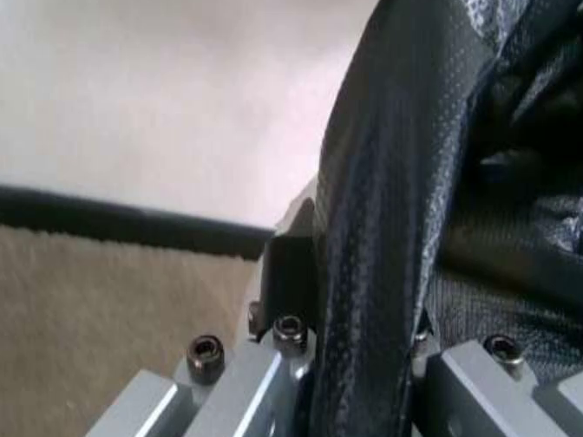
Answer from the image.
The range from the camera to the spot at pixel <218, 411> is 3.1 in.
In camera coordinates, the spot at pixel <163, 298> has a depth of 21.4 in.
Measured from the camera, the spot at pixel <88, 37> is 14.3 in away.
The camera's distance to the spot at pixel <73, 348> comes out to 18.0 in.
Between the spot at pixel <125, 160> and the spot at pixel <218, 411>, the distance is 16.9 in.
